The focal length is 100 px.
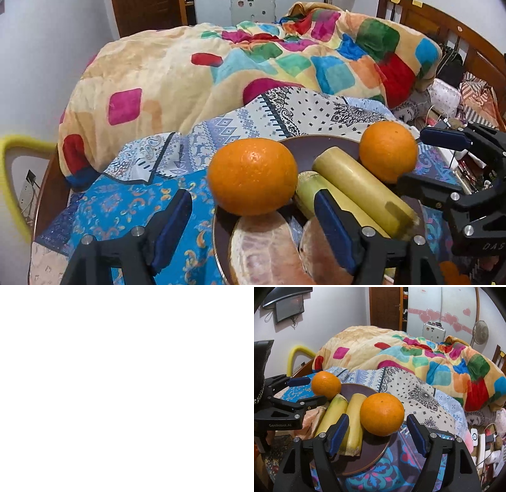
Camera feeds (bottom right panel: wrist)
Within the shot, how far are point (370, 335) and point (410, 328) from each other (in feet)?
4.280

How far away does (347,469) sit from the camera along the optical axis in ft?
0.313

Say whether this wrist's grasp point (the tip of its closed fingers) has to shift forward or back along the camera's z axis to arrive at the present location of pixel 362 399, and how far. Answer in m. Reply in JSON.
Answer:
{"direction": "forward", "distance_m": 0.038}

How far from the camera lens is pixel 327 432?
77 mm

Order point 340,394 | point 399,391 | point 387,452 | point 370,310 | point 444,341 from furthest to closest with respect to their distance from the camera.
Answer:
point 370,310 → point 444,341 → point 399,391 → point 340,394 → point 387,452

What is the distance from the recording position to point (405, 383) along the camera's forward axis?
0.302m

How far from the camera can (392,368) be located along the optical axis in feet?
1.036

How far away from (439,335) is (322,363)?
58.94 inches

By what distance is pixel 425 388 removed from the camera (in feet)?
0.979

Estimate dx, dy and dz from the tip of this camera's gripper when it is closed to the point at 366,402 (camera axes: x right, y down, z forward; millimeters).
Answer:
(-15, -22, 2)

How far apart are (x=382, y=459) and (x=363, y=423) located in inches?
2.61

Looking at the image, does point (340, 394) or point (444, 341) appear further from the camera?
point (444, 341)

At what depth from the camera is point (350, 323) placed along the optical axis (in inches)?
62.82

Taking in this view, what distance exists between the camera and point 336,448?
0.235 feet

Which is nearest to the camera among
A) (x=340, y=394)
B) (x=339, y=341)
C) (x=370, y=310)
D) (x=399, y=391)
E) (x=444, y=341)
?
(x=340, y=394)

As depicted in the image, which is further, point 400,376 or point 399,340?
point 399,340

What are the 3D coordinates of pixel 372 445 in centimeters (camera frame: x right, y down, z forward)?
(-0.8, 7.9, 12.7)

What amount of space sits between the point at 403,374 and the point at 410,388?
0.197 feet

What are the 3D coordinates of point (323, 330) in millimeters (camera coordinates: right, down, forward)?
(-809, -934, 1095)

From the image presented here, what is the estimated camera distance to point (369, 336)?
0.600 m

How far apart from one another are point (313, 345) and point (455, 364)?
5.174 feet

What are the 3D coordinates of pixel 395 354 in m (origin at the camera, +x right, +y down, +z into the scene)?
(0.078, -0.159, 0.388)

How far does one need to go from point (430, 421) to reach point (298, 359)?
4.626ft

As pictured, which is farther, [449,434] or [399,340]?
[399,340]

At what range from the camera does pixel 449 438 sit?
0.423 feet

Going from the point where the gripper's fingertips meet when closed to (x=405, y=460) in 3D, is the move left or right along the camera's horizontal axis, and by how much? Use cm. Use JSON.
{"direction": "right", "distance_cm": 4.3}

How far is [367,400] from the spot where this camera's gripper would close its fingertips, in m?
0.028
